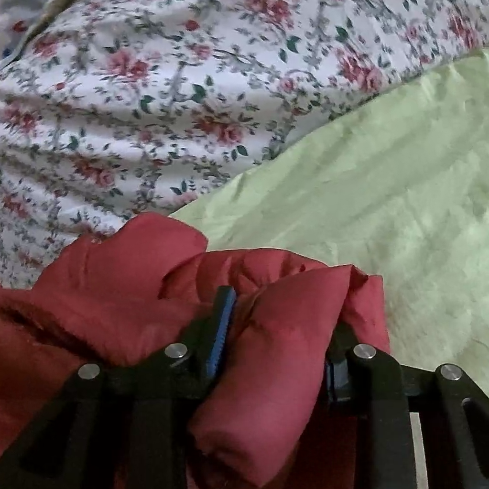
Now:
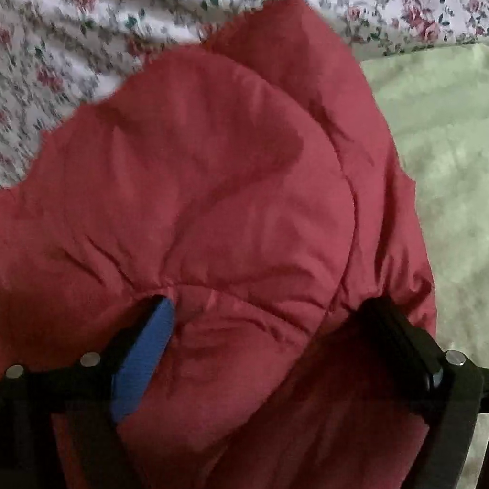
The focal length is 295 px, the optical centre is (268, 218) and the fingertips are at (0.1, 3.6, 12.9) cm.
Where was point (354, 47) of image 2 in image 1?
[297, 120]
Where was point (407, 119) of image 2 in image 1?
[363, 196]
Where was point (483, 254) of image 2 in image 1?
[464, 331]
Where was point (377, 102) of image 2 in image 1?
[331, 182]
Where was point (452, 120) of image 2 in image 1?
[411, 183]
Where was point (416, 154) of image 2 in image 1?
[378, 235]
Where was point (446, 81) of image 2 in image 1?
[398, 132]
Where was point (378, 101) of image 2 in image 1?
[332, 179]
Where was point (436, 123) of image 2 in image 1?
[393, 193]
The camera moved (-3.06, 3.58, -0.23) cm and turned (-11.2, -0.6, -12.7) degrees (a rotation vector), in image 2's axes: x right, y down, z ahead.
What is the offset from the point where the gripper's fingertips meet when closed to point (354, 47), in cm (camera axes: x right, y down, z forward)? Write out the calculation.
Same point in image 1: (297, 120)
Lens distortion: too large to triangulate
Depth by eye ~ 25.3 cm
Right of the camera ~ 8.7 cm
Down from the camera ~ -17.4 cm
Offset = (right, down, depth) - fingertips = (8.7, -17.4, 25.3) - (0.1, 3.6, 12.9) = (8.6, -21.0, 12.4) cm
If I closed now, would that point be between the fingertips? no
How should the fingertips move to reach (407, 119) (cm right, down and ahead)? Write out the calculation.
Same point in image 1: (363, 196)
Lens distortion: too large to triangulate
Depth by eye ~ 21.0 cm
Right of the camera ~ 11.2 cm
Down from the camera ~ -8.1 cm
Offset = (right, down, depth) - fingertips = (11.2, -8.1, 21.0) - (0.1, 3.6, 12.9) = (11.1, -11.7, 8.1) cm
If I closed now, would that point be between the fingertips? no
